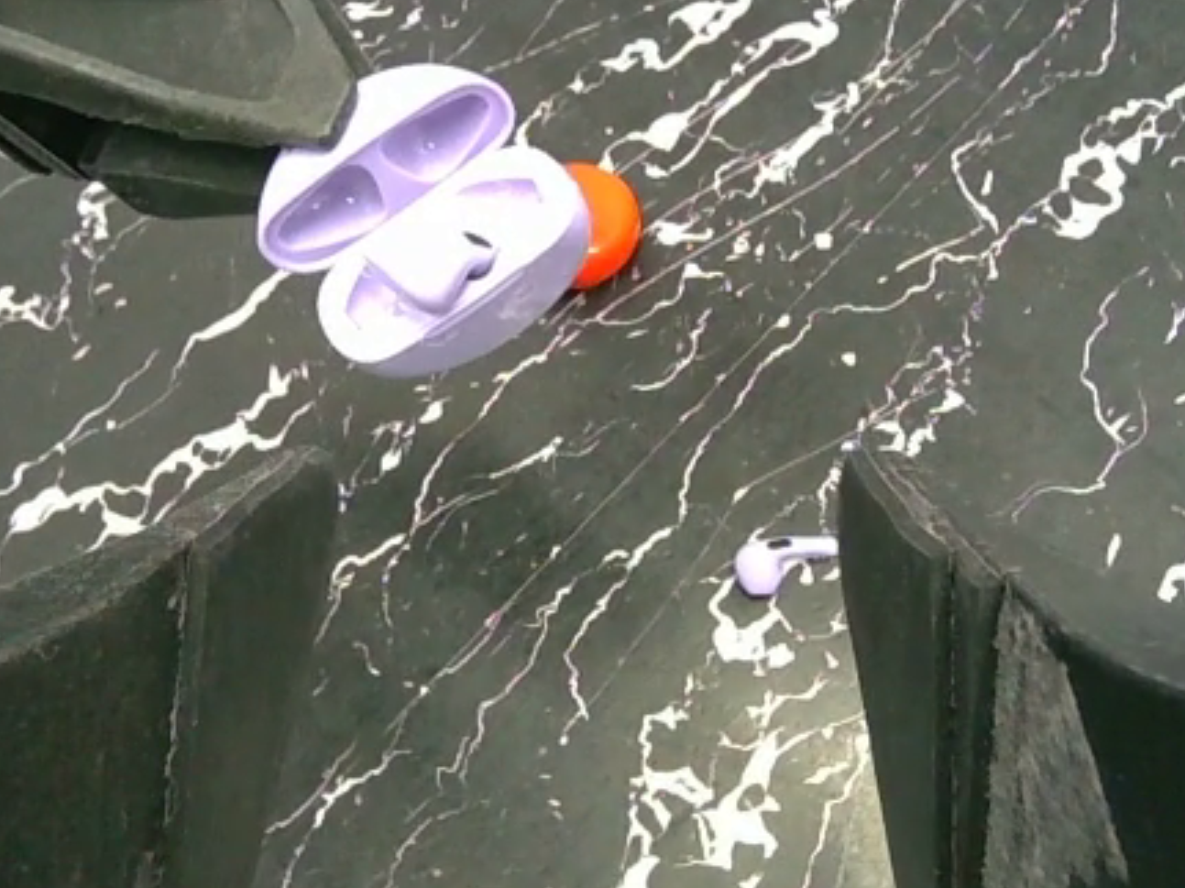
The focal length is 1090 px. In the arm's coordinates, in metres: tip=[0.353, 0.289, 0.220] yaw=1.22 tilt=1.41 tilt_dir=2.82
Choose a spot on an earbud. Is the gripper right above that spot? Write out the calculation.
Earbud: pixel (762, 562)
Where the gripper would land: (709, 741)
Gap right in the picture ≈ 0.019 m
Gap up in the picture ≈ 0.050 m
Picture right, in the arm's axes = (cos(yaw), sin(yaw)) = (cos(1.22), sin(1.22)) = (0.344, 0.939)
Picture up, in the arm's axes = (-sin(yaw), cos(yaw)) = (-0.939, 0.344)
Move = gap right * picture right + gap up * picture up = 0.019 * (0.344, 0.939) + 0.050 * (-0.939, 0.344) = (-0.040, 0.035) m
New position = tip + move = (0.353, 0.289) + (-0.040, 0.035) = (0.313, 0.324) m
Distance to move = sqrt((-0.040)^2 + 0.035^2) = 0.053 m
Lined up (within 0.02 m)? 0.053 >= 0.02, so no
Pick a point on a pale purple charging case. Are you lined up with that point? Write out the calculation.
Pale purple charging case: pixel (444, 237)
Where the gripper would land: (709, 741)
Gap right in the picture ≈ -0.024 m
Gap up in the picture ≈ 0.043 m
Picture right, in the arm's axes = (cos(yaw), sin(yaw)) = (cos(1.22), sin(1.22)) = (0.344, 0.939)
Picture up, in the arm's axes = (-sin(yaw), cos(yaw)) = (-0.939, 0.344)
Move = gap right * picture right + gap up * picture up = -0.024 * (0.344, 0.939) + 0.043 * (-0.939, 0.344) = (-0.049, -0.008) m
New position = tip + move = (0.353, 0.289) + (-0.049, -0.008) = (0.304, 0.281) m
Distance to move = sqrt((-0.049)^2 + (-0.008)^2) = 0.050 m
Lined up (within 0.02 m)? 0.050 >= 0.02, so no
